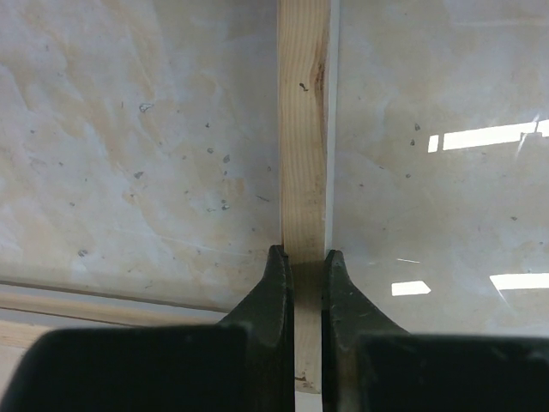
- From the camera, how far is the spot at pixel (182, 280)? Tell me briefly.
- The distance between the lens and the spot at pixel (182, 280) is 18 cm.
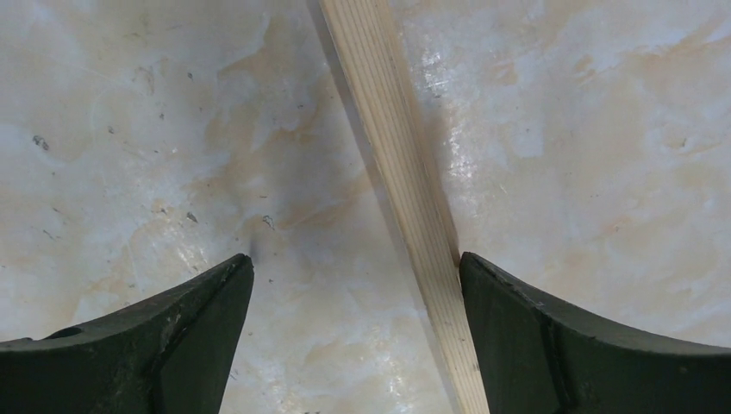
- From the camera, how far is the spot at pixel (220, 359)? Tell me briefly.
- The distance between the lens and the spot at pixel (220, 359) is 11 cm.
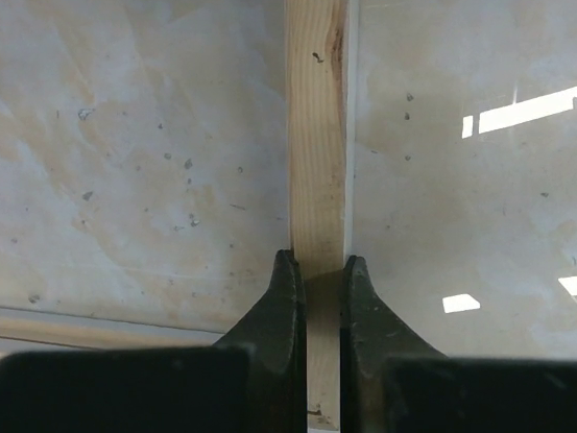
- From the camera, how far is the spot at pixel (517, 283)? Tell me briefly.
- The distance between the lens and the spot at pixel (517, 283) is 14 cm.
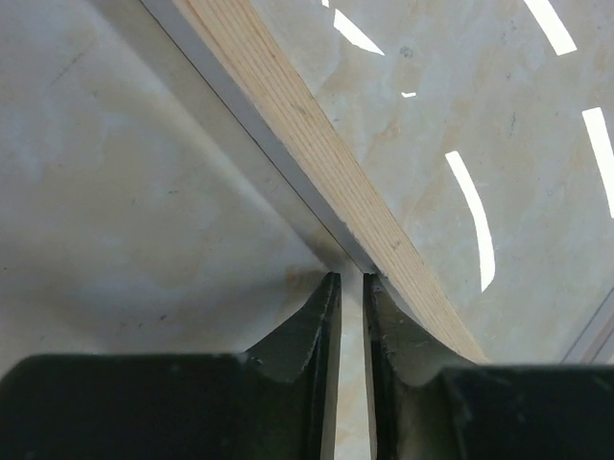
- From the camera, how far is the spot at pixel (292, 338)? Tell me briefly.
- The distance between the lens and the spot at pixel (292, 338) is 9 cm.
